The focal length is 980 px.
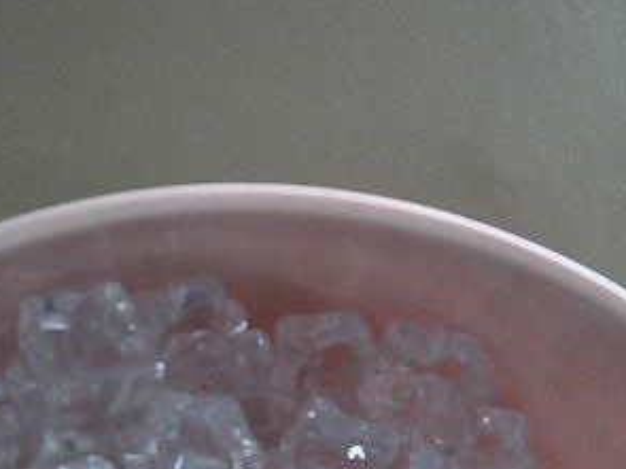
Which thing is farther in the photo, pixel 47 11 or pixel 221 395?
pixel 47 11

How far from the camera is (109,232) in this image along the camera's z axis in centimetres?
14.3

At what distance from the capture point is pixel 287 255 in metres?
0.167

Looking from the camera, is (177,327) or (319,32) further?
(319,32)

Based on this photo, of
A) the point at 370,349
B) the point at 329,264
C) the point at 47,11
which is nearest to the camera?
the point at 329,264

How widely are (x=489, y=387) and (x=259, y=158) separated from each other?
75mm

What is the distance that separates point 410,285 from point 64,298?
61 mm

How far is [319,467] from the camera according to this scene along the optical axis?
187mm

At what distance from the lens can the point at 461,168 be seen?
0.236 m

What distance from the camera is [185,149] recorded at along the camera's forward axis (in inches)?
8.92

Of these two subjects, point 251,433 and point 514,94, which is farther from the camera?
point 514,94

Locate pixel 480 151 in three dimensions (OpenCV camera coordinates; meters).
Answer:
(0.040, -0.020, 0.237)

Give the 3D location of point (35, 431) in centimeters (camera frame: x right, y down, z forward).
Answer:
(-5.1, 3.6, 17.8)

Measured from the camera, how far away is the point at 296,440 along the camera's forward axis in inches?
7.33

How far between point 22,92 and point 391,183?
0.292ft

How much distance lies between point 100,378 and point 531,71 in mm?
127

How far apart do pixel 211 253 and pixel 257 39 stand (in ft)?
0.262

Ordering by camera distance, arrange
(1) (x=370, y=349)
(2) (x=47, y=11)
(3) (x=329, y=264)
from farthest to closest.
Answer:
1. (2) (x=47, y=11)
2. (1) (x=370, y=349)
3. (3) (x=329, y=264)

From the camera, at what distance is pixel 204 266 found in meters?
0.170

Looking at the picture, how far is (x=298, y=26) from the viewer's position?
0.229m

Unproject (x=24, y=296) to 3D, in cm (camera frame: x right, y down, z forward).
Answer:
(-4.9, 1.1, 16.5)

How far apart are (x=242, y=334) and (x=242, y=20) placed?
0.081 meters

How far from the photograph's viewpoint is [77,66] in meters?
0.222
